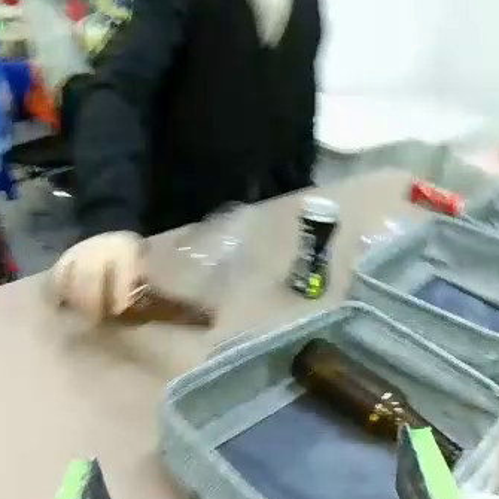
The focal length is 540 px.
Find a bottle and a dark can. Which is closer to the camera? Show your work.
Bottle: pixel (325, 370), depth ~ 54.5 cm
Dark can: pixel (307, 277), depth ~ 71.8 cm
Depths: 54.5 < 71.8
Closer: bottle
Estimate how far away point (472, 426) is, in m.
0.508
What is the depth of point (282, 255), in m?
0.823
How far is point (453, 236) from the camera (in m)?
0.791
